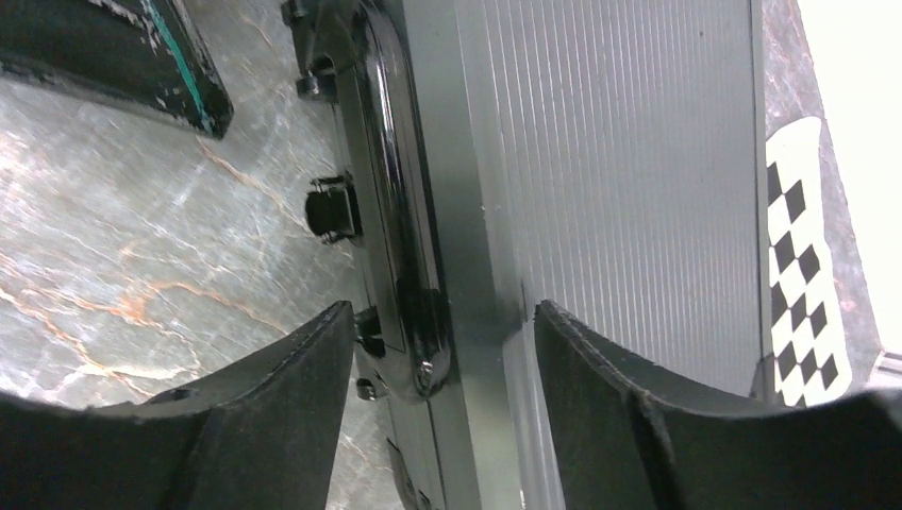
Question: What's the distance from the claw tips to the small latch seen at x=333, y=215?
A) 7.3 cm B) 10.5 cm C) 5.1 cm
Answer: C)

